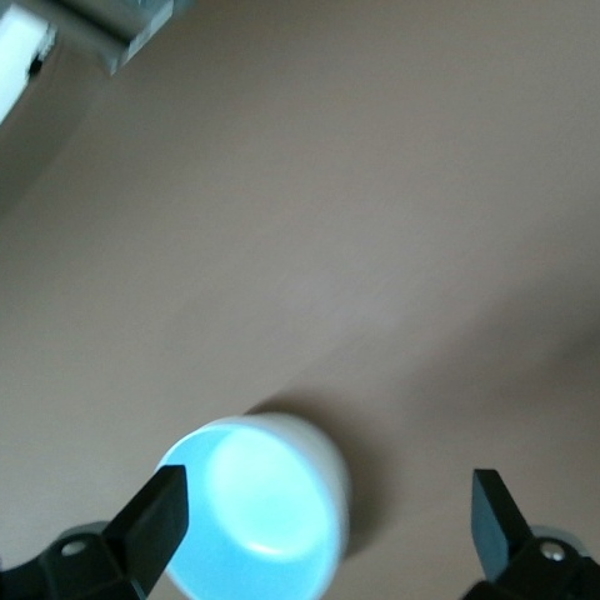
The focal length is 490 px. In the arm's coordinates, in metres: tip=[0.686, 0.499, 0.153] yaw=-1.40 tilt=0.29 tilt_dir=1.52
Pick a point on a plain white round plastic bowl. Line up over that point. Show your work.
Plain white round plastic bowl: pixel (269, 488)
Going straight down, the gripper lands at: (412, 382)
Gap right in the image: about -0.093 m
Gap up in the image: about -0.071 m
Image right, in the arm's axes = (cos(yaw), sin(yaw)) = (cos(-1.40), sin(-1.40)) = (0.170, -0.985)
Image up, in the arm's axes = (-sin(yaw), cos(yaw)) = (0.985, 0.170)
Move = gap right * image right + gap up * image up = -0.093 * (0.170, -0.985) + (-0.071) * (0.985, 0.170) = (-0.086, 0.080) m
New position = tip + move = (0.686, 0.499) + (-0.086, 0.080) = (0.600, 0.579) m
Length of the move = sqrt((-0.086)^2 + 0.080^2) = 0.117 m
Lined up to begin with (within 0.02 m)? 0.117 >= 0.02, so no
